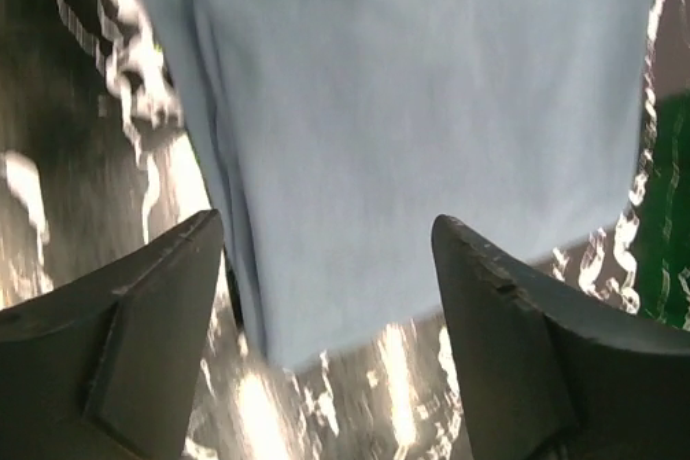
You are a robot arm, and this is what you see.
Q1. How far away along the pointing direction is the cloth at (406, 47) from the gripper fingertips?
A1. 10.0 centimeters

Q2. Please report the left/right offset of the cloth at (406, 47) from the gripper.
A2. 3.2 centimeters to the right

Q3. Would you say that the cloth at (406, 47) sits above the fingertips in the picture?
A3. yes

